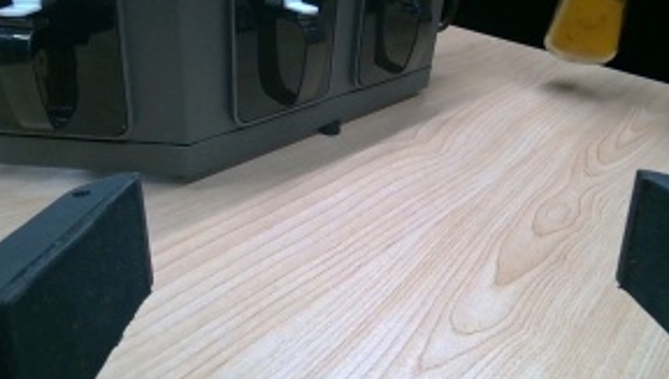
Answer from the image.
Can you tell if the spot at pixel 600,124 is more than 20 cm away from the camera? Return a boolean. True
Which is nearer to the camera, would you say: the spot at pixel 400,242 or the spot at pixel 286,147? The spot at pixel 400,242.
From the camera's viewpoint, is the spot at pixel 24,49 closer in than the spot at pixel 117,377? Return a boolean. False
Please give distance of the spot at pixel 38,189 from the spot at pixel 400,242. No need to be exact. 24 cm.
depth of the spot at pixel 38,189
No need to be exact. 33 cm.
